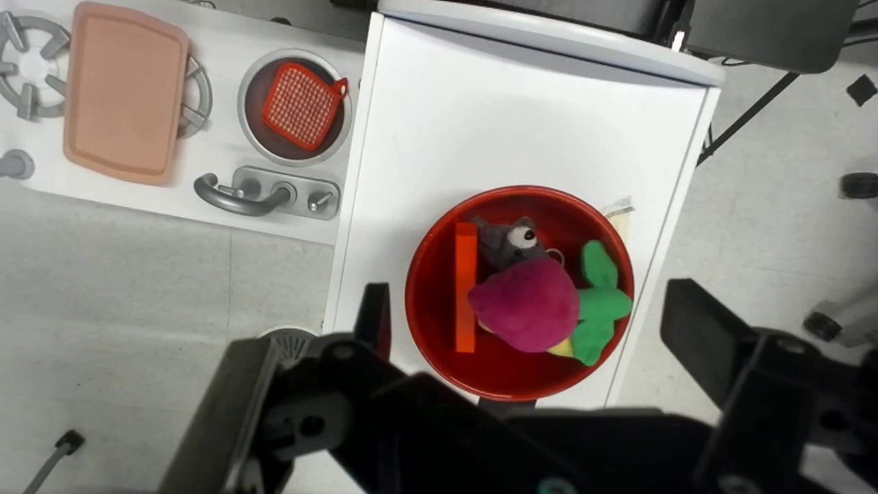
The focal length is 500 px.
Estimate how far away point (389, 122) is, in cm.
36.9
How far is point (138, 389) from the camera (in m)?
1.386
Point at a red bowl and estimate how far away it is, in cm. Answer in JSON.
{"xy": [507, 374], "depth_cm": 38.6}
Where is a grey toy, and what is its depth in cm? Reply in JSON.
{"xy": [510, 245], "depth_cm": 34.9}
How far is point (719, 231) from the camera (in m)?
1.272
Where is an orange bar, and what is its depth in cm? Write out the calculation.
Pixel: (468, 232)
Edge pixels: (466, 222), (466, 352)
Size in the image = 352 - 222 = 130 px
Physical size ≈ 9.7 cm
Distance = focal length × physical size / size in the image = 500 × 9.7 / 130 = 37.3 cm
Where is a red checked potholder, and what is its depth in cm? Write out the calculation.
Pixel: (303, 100)
Edge pixels: (269, 91), (334, 117)
Size in the image = √((334 - 269)² + (117 - 91)²) = 70 px
Physical size ≈ 10.6 cm
Distance = focal length × physical size / size in the image = 500 × 10.6 / 70 = 75.7 cm
